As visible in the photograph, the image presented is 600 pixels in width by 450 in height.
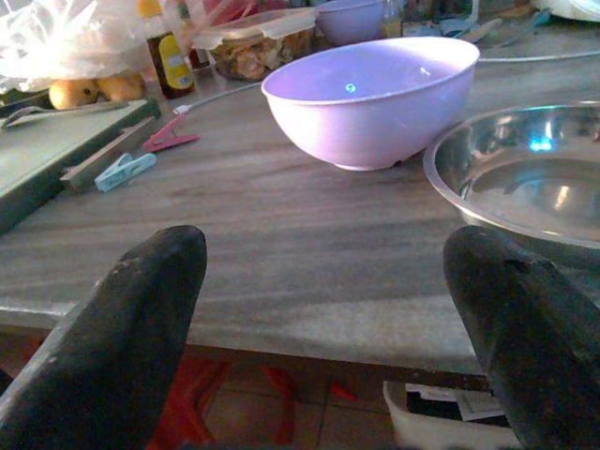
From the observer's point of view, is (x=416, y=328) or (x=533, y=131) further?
(x=533, y=131)

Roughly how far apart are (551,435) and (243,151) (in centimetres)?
29.5

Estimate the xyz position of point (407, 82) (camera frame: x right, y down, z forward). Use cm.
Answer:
(7.8, -10.8, 28.7)

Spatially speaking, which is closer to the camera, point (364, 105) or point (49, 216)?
point (364, 105)

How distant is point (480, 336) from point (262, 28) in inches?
18.37

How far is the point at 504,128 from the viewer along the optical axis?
0.223 meters

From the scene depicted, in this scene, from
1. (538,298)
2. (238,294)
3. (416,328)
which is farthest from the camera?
(238,294)

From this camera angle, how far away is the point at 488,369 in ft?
0.256

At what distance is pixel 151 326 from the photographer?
67 mm

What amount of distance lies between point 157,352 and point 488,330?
6.5 cm

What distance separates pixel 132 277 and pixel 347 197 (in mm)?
179

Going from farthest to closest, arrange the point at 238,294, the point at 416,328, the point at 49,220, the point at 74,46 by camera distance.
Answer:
the point at 74,46
the point at 49,220
the point at 238,294
the point at 416,328

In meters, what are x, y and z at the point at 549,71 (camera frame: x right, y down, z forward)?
(0.224, -0.139, 0.343)

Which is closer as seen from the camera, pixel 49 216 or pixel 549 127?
pixel 549 127

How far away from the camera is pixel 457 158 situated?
0.703ft

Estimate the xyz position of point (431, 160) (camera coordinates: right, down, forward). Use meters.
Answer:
(0.067, -0.033, 0.198)

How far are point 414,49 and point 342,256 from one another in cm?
17.9

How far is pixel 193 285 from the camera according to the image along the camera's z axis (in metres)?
0.093

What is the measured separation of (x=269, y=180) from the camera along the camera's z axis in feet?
0.898

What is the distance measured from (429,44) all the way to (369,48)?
4.6 centimetres

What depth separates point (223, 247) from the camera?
22.1 cm

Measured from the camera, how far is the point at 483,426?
1.789 ft

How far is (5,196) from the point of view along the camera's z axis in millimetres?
294
